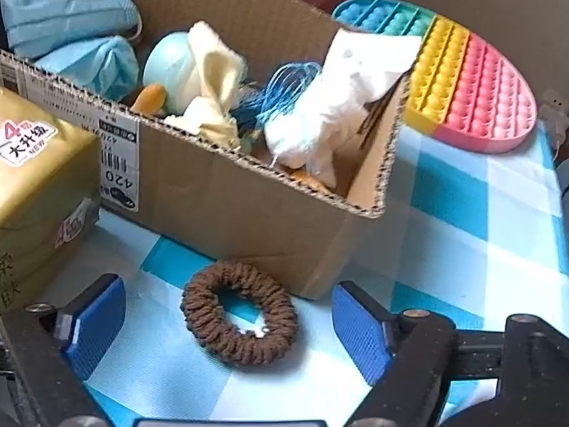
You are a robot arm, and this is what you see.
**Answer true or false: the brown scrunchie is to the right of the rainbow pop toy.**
False

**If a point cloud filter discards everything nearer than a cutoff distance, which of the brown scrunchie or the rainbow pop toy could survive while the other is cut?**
The rainbow pop toy

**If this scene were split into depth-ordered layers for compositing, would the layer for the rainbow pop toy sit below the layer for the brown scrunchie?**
Yes

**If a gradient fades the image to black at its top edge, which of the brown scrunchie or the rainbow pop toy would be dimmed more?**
The rainbow pop toy

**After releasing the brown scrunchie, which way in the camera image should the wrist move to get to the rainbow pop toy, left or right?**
Right

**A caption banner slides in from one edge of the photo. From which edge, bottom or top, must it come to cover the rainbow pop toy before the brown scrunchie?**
Top

